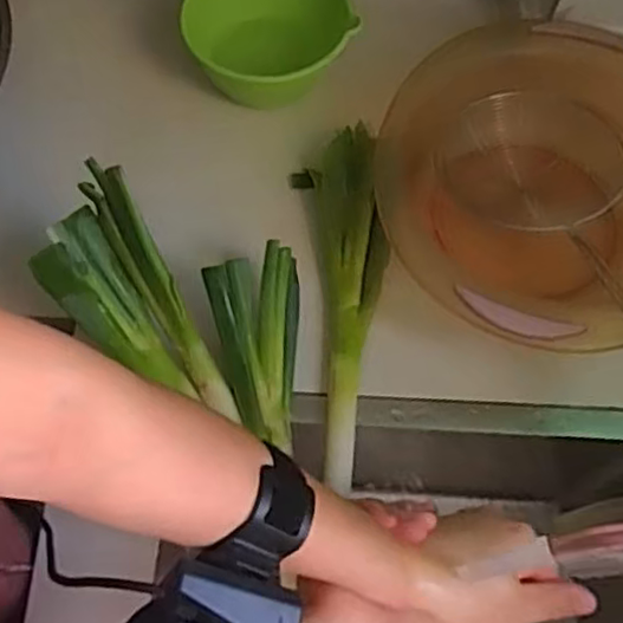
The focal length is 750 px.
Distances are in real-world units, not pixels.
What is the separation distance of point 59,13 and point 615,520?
739 millimetres

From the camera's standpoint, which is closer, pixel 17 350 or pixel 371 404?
pixel 17 350

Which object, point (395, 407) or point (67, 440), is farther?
point (395, 407)

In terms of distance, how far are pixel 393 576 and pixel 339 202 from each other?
1.098 feet

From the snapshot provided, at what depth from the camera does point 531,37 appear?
65.5cm

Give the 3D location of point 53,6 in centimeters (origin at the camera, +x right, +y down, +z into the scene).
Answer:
(-28.5, -33.7, 77.2)

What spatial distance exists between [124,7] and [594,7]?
0.469 meters

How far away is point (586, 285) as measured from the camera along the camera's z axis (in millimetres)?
652

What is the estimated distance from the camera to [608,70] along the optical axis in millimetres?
655

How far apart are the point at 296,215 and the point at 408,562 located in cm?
32.9

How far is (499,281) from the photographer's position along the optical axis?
26.48 inches

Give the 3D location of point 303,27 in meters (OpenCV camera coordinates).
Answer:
(-0.009, -0.280, 0.718)

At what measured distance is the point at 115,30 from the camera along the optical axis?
2.530 ft

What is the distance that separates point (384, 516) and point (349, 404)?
14.1 cm

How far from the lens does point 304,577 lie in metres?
0.451

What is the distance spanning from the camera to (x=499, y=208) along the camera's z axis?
26.70 inches

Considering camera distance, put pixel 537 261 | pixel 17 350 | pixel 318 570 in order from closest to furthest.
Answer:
pixel 17 350
pixel 318 570
pixel 537 261

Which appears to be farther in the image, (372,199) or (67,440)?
(372,199)

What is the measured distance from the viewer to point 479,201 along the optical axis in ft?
2.232

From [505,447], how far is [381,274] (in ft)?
0.680

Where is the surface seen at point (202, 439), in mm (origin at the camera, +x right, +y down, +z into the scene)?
(-55, 62, 375)

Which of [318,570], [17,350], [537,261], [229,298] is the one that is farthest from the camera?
[537,261]

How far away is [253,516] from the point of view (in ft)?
1.318
